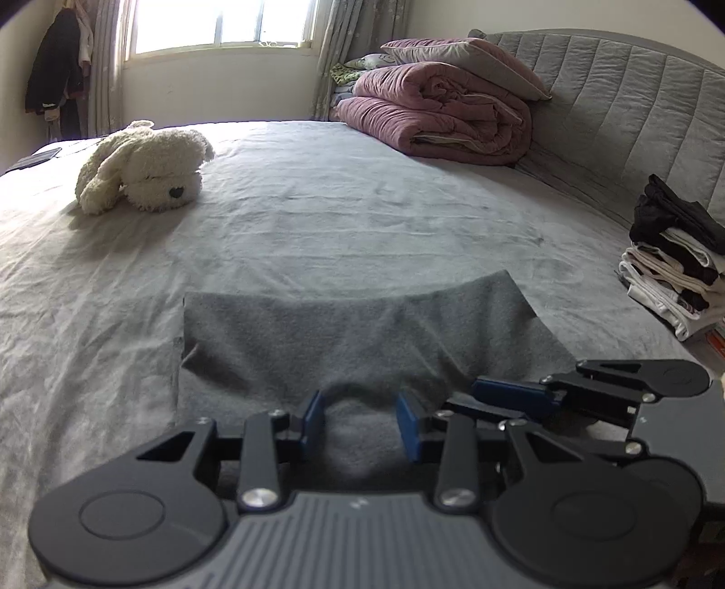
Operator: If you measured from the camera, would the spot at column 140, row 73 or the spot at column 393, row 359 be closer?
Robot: the spot at column 393, row 359
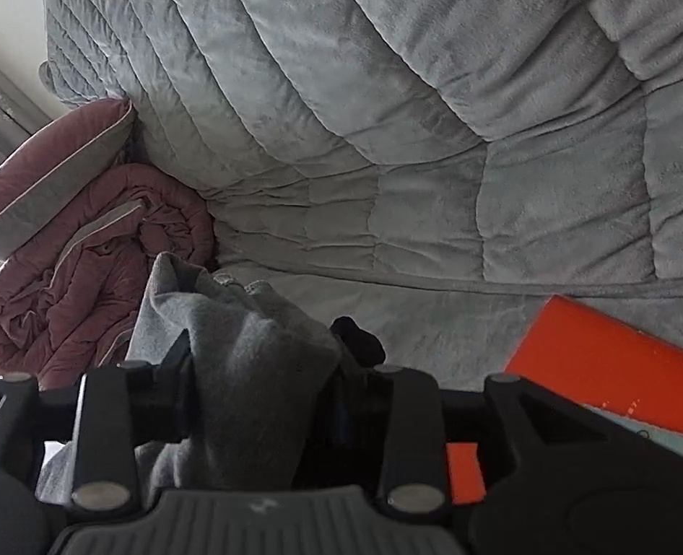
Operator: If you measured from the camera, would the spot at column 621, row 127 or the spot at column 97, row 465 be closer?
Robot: the spot at column 97, row 465
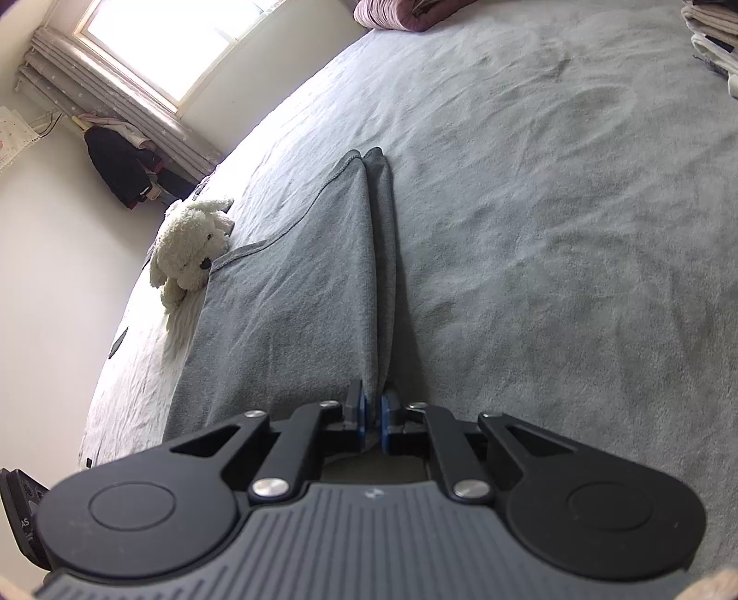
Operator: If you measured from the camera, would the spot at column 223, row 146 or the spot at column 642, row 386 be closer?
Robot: the spot at column 642, row 386
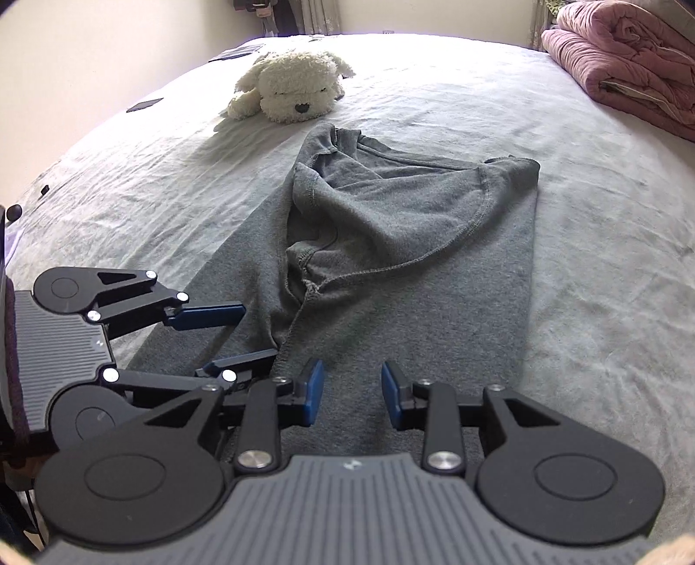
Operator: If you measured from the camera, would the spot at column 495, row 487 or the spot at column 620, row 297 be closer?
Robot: the spot at column 495, row 487
